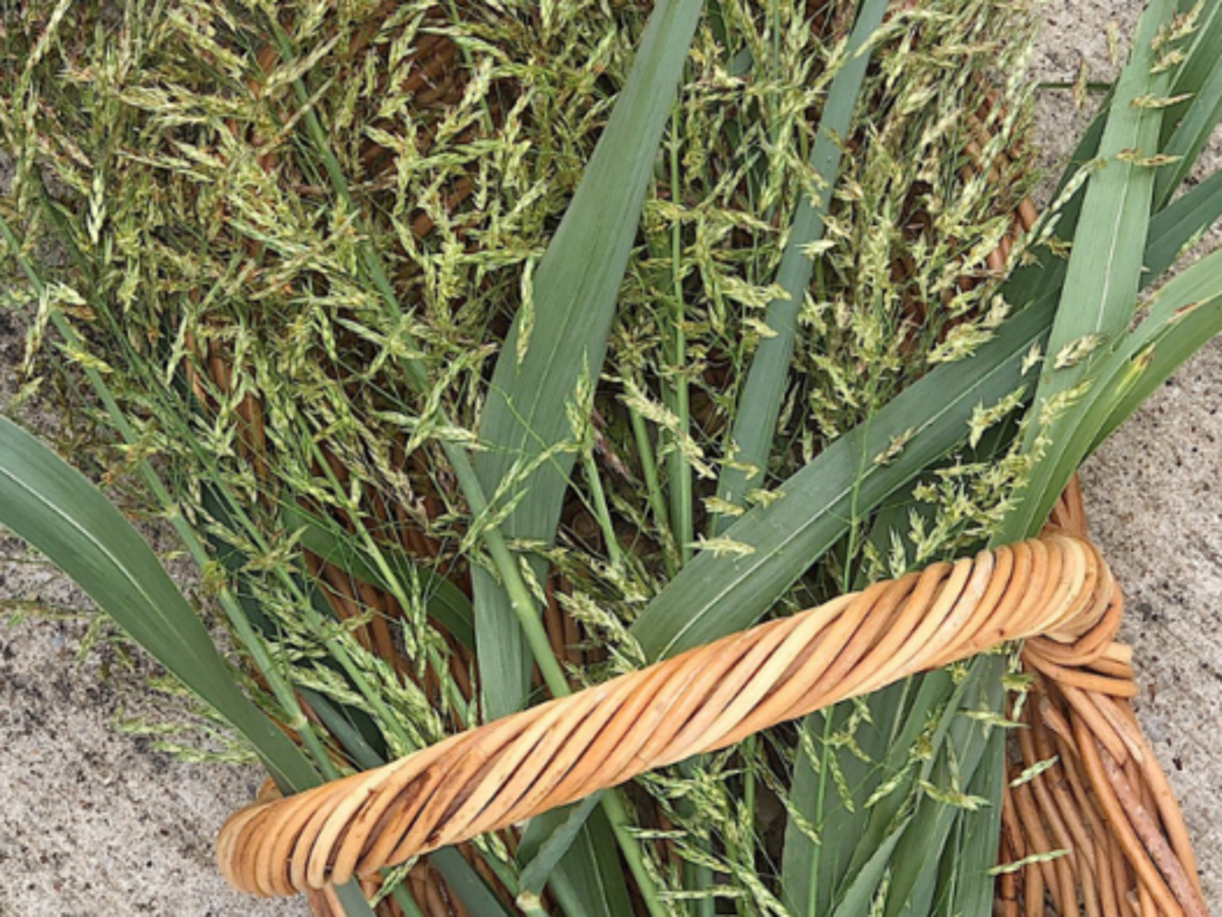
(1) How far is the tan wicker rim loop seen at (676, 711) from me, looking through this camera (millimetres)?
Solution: 641 mm
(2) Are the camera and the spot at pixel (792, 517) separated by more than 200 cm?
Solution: No
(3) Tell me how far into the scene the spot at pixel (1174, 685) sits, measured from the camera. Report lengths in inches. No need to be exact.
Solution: 33 in
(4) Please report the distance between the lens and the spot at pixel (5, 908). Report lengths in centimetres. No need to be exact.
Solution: 82 cm
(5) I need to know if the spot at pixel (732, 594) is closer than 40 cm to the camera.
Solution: No
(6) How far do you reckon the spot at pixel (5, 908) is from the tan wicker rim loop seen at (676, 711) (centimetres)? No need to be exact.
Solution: 29 cm
